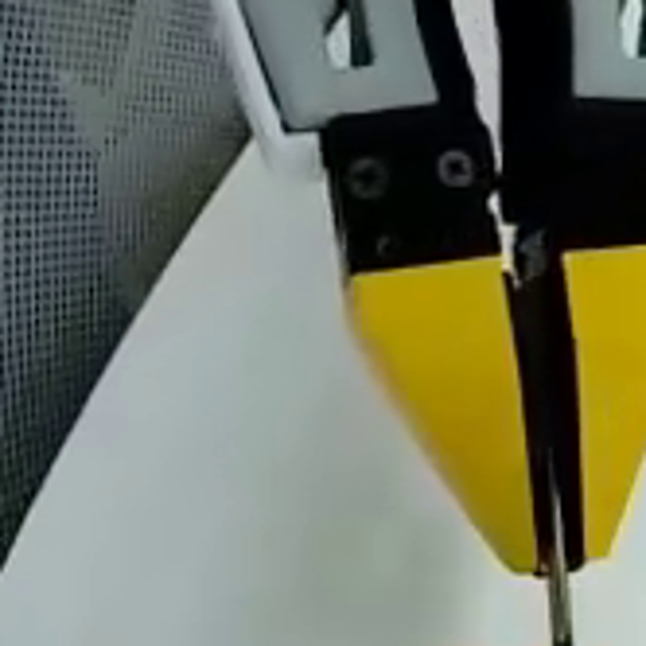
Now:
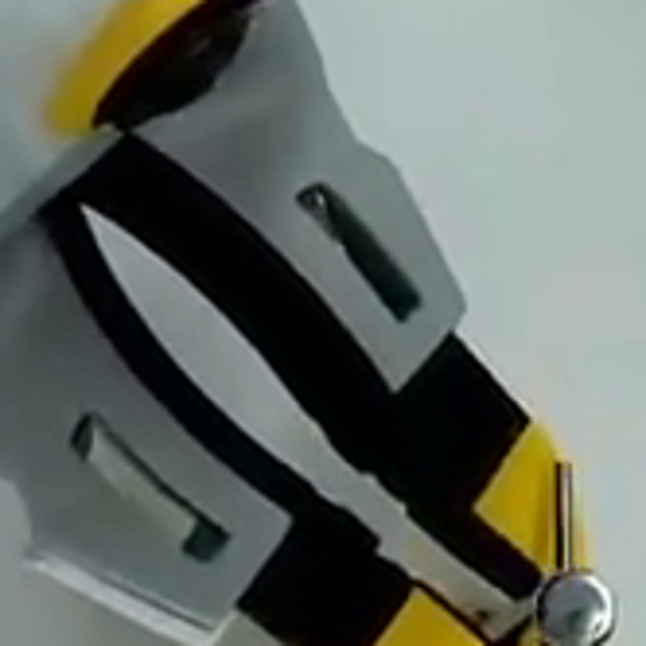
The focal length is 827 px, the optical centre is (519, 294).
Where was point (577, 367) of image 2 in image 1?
out of view
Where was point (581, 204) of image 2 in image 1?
out of view
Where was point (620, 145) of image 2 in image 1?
out of view
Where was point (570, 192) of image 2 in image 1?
out of view
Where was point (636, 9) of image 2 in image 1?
out of view
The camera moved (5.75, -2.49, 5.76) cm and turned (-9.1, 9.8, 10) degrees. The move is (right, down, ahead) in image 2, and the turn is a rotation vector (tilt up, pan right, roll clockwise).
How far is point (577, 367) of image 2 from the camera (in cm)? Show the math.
In image 1: out of view, so can't triangulate
Depth by eye ~ 21.0 cm
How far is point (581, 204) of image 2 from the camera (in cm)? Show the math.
In image 1: out of view, so can't triangulate
Depth by eye ~ 23.7 cm
